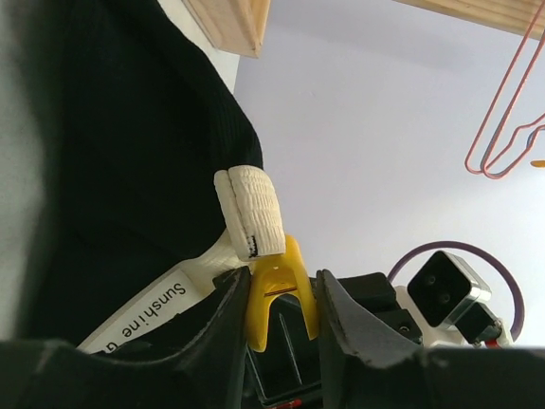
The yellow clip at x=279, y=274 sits 1 centimetre from the gripper's fingertips.
